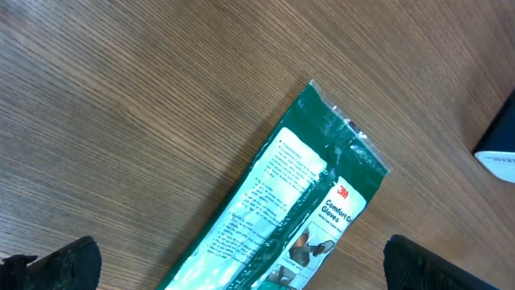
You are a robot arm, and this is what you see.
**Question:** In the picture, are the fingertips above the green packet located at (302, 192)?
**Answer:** No

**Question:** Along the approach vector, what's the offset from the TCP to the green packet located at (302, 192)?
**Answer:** 0.12 m

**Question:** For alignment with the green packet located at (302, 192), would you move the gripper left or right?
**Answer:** Right

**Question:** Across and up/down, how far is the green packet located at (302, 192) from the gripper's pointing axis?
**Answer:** 0.05 m right, then 0.06 m down

